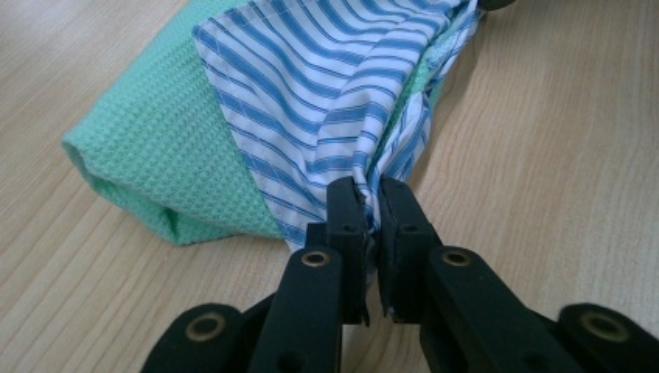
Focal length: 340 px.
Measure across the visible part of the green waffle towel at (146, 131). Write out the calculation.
Real size ≈ 4.7 cm
Edges: (62, 144), (224, 121)
Size in pixels = √((224 − 62)² + (144 − 121)²) = 164 px
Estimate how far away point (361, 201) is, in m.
0.09
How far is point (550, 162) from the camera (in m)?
0.12
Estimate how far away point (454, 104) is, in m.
0.14
